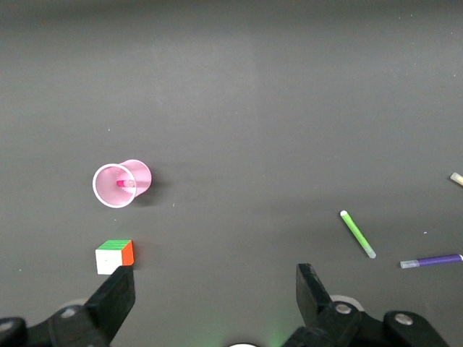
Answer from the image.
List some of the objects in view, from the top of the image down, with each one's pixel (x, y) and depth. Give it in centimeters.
- pink cup: [116, 186]; 61.8 cm
- green marker: [346, 217]; 62.2 cm
- rubik's cube: [111, 254]; 62.7 cm
- purple marker: [452, 258]; 62.8 cm

